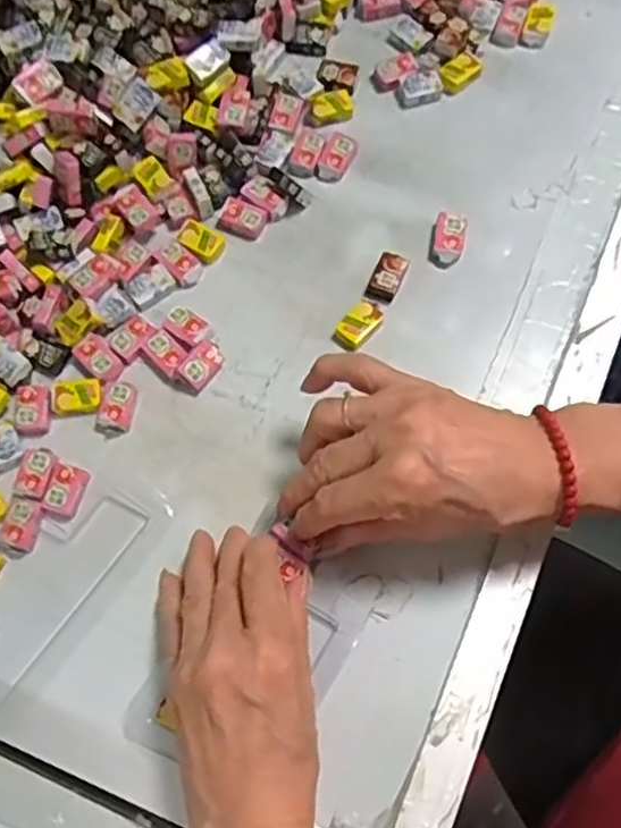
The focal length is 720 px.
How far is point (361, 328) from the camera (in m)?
0.40
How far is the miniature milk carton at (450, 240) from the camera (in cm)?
41.2
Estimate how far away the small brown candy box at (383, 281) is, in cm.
40.8
